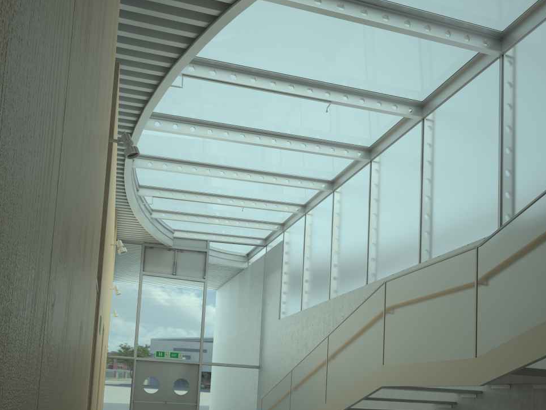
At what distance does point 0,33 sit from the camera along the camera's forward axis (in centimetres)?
55

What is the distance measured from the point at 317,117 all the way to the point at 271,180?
2.52m

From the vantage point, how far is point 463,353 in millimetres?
4202

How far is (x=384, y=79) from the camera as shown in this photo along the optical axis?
8.20 m

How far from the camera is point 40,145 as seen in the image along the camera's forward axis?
0.80 m

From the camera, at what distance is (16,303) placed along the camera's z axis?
2.15 feet

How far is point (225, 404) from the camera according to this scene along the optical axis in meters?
14.2

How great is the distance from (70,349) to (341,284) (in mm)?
9270

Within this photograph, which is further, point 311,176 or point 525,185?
point 311,176

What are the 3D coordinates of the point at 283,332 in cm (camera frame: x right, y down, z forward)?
(29, 348, 1333)

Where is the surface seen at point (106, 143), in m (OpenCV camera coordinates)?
(-1.03, -0.36, 3.24)

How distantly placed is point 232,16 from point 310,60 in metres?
1.93

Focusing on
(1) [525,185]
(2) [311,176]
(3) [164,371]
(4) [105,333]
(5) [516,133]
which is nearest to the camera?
(1) [525,185]

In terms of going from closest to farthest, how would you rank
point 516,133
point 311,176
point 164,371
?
point 516,133, point 311,176, point 164,371

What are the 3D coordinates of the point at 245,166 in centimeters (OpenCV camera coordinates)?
(-59, -78, 1111)

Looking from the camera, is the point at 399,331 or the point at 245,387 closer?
the point at 399,331

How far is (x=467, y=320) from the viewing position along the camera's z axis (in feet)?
14.0

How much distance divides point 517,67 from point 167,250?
11006 mm

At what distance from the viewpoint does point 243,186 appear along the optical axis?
12.2 meters

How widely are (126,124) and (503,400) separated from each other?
269 inches

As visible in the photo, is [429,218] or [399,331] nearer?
[399,331]

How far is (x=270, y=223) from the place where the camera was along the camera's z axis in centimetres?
1484

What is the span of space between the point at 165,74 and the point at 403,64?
3385 millimetres
